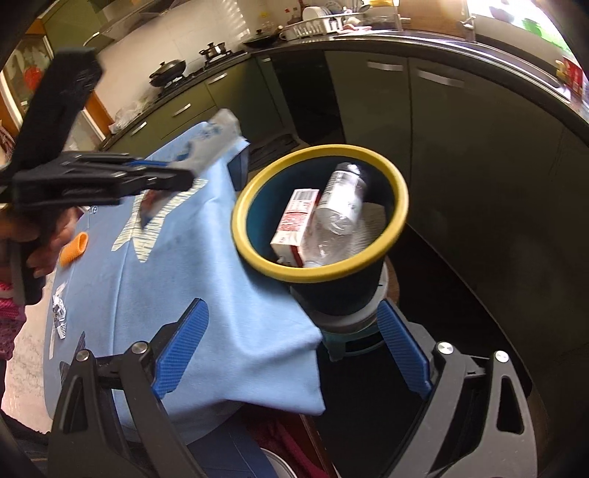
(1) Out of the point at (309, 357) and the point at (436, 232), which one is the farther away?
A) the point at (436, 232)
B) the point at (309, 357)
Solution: A) the point at (436, 232)
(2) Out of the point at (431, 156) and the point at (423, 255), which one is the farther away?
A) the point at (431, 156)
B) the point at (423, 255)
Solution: B) the point at (423, 255)
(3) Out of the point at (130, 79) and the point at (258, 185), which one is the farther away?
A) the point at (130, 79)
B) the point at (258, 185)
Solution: A) the point at (130, 79)
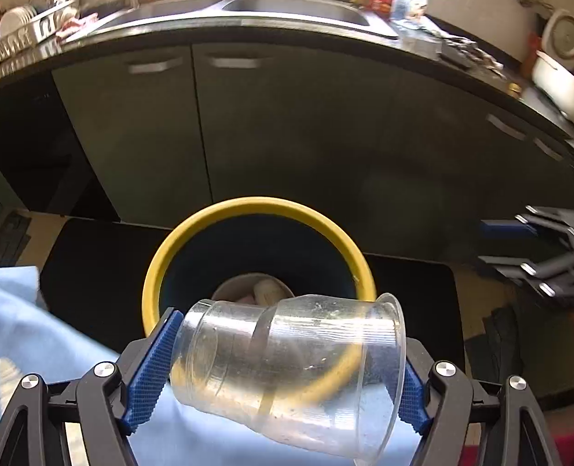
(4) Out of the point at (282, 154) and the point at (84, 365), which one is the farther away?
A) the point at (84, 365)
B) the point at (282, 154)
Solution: B) the point at (282, 154)
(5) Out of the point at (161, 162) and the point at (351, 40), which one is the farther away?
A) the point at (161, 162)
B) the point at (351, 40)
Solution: A) the point at (161, 162)
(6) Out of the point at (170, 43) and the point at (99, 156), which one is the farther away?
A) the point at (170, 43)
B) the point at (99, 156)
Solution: B) the point at (99, 156)
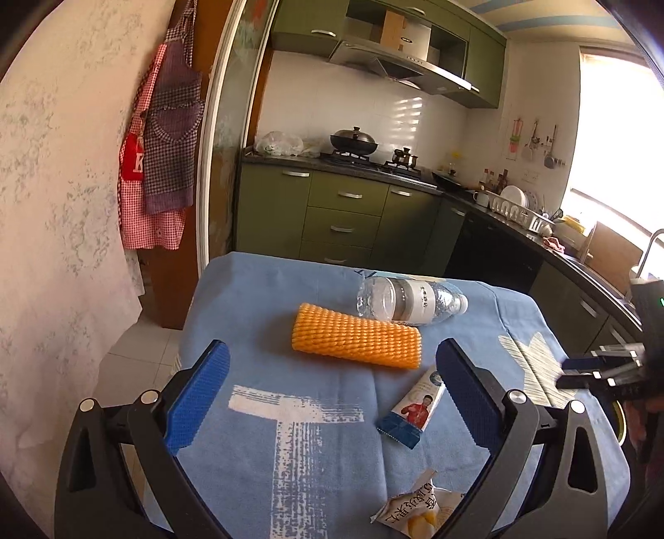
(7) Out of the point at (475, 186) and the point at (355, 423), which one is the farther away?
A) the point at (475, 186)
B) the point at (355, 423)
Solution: A) the point at (475, 186)
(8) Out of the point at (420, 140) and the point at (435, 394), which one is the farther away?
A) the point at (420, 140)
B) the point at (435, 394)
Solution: A) the point at (420, 140)
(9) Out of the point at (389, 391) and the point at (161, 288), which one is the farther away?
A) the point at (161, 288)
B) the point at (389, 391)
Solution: A) the point at (161, 288)
